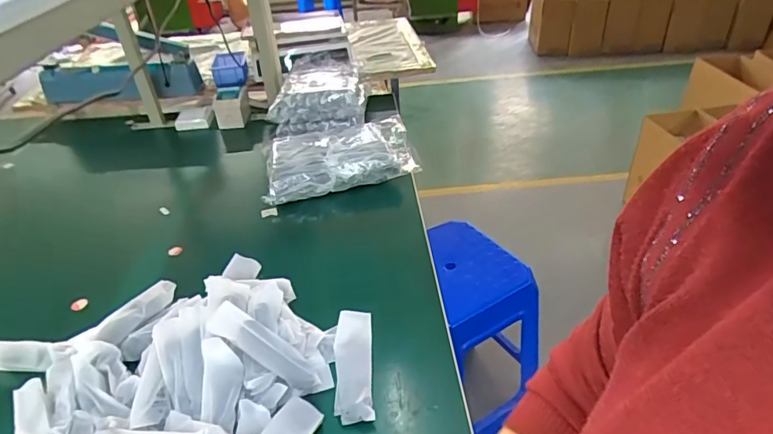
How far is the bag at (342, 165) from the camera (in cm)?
107.6
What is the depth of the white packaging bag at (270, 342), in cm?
61.2
